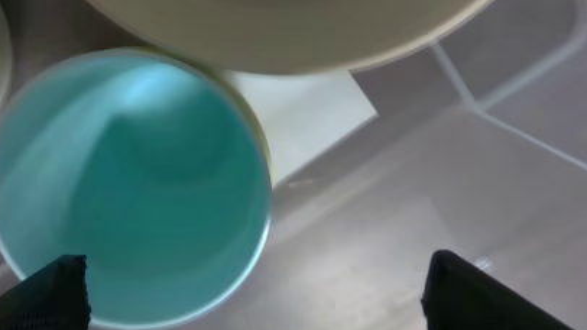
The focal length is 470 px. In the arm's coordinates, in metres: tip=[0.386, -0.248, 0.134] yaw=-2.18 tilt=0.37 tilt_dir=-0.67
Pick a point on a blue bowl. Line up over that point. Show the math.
Blue bowl: at (174, 191)
Going straight down, the gripper lands at: (238, 169)
Offset right in the image ≈ -0.027 m
Offset up in the image ≈ -0.009 m
Image right, in the arm's axes = (cos(yaw), sin(yaw)) = (cos(-2.18), sin(-2.18)) = (-0.572, -0.820)
Image up, in the arm's axes = (-sin(yaw), cos(yaw)) = (0.820, -0.572)
Move = offset right × image right + offset up × image up = -0.027 × (-0.572, -0.820) + (-0.009) × (0.820, -0.572) = (0.008, 0.027) m
Goal = tip + move = (0.386, -0.248) + (0.008, 0.027) = (0.394, -0.221) m
Distance to move = √(0.008² + 0.027²) = 0.028 m
Lined up before moving (within 0.02 m)? 0.028 ≥ 0.02, so no
